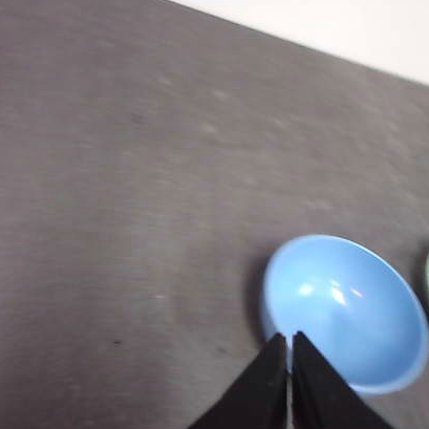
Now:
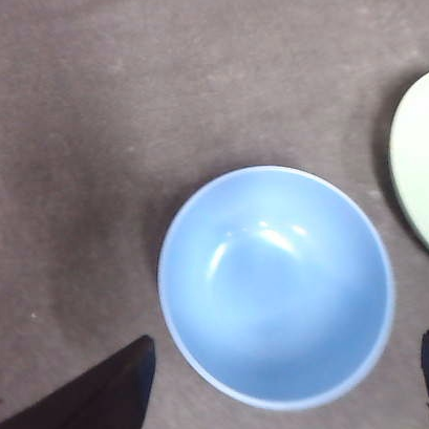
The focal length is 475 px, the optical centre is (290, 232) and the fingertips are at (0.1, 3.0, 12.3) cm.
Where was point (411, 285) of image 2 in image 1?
out of view
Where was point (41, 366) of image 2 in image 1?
[155, 331]
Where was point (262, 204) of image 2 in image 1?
[337, 267]
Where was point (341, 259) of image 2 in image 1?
[386, 322]
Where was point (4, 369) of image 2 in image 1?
[128, 324]
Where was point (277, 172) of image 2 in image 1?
[353, 246]
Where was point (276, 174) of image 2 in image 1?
[352, 247]
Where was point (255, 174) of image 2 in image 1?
[339, 240]
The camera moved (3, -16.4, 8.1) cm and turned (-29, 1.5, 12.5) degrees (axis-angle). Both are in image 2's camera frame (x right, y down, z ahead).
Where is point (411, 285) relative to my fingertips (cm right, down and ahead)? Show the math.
In image 1: out of view, so can't triangulate
Estimated depth ≈ 35.6 cm
Right of the camera = (x − centre x) × depth / focal length = (411 − 290) × 35.6 / 475 = 9.1 cm
Down from the camera = (y − centre y) × depth / focal length = (285 − 232) × 35.6 / 475 = 4.0 cm
Offset = (right, down, depth) − fingertips = (9.1, 4.0, 35.6) − (0.1, 3.0, 12.3) = (9.0, 1.0, 23.3) cm
If I closed now, would that point be between the fingertips? no
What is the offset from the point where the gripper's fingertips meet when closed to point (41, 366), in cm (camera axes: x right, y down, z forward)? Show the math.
In image 1: (155, 331)
Lens distortion: small
With the camera's turn undone = (155, 331) rotated by (29, -1.5, -12.5) degrees = (138, 116)
Shift in y = 116 − 366 = -250 px
Pixels from centre = 116 − 232 = -116 px
Depth = (focal length × move down − pixels from centre × move ahead) / shift = (475 × (-16.4) − (-116) × 8.1) / (-250) = (-7790 − (-939.6)) / (-250) = -6850.4 / (-250) = 27.4 cm
Right of the camera ≈ -14.2 cm
Down from the camera ≈ 7.7 cm
Offset = (right, down, depth) − fingertips = (-14.2, 7.7, 27.4) − (0.1, 3.0, 12.3) = (-14.3, 4.7, 15.1) cm
If I closed now, would that point be between the fingertips? no
